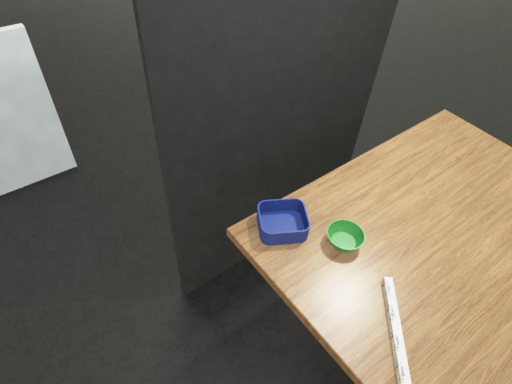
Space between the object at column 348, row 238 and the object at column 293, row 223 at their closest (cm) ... 4.1
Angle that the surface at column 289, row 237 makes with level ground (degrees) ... 90
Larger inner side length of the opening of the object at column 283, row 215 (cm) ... 11.0
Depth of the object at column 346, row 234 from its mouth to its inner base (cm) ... 2.9
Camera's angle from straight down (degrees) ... 44
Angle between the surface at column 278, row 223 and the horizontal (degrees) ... 0
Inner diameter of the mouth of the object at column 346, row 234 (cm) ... 8.5
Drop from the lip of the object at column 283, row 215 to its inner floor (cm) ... 4.2
